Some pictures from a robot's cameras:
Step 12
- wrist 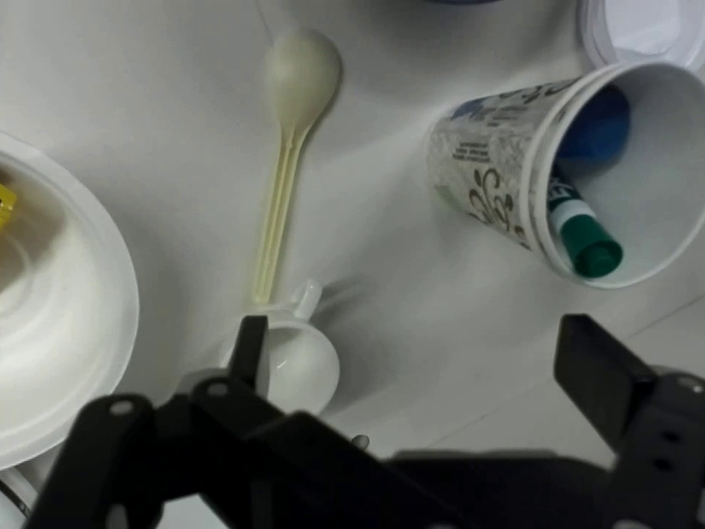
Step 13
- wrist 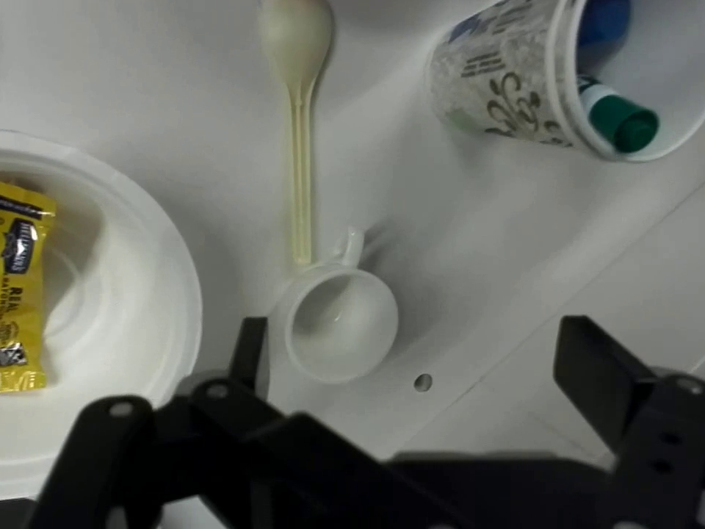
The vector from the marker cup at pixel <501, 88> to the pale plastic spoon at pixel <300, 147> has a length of 10.5 cm.
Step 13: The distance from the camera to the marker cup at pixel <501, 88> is 24.7 cm.
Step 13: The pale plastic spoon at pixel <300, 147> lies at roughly 29.0 cm from the camera.
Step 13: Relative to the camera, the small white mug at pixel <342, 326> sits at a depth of 30.6 cm.
